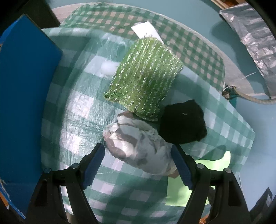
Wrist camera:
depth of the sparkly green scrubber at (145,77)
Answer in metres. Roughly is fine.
0.12 metres

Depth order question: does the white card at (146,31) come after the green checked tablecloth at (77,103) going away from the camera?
Yes

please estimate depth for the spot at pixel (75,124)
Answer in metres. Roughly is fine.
0.13 metres

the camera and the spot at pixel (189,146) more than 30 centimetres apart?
No

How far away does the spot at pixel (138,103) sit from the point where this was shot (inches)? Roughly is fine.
5 inches

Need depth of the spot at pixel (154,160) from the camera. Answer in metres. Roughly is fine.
0.10 metres

